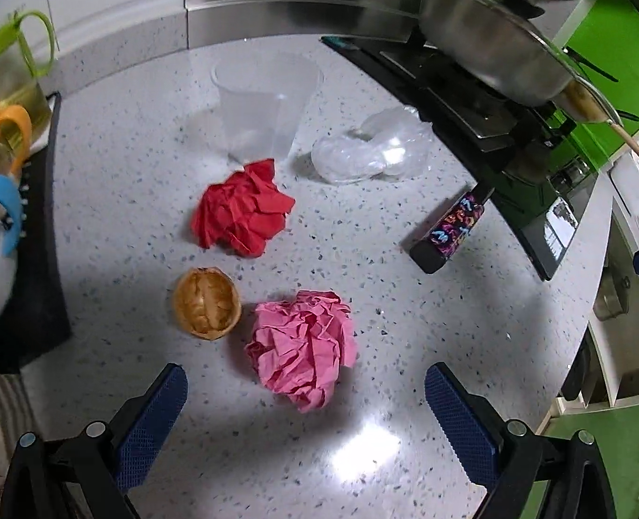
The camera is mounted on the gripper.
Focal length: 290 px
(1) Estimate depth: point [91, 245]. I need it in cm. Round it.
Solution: 14 centimetres
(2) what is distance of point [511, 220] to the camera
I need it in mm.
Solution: 240 millimetres
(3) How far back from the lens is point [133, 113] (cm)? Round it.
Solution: 20 centimetres
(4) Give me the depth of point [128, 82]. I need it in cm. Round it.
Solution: 22 centimetres
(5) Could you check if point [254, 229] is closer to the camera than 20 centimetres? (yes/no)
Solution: Yes
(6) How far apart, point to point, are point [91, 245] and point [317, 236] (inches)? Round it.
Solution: 6 inches
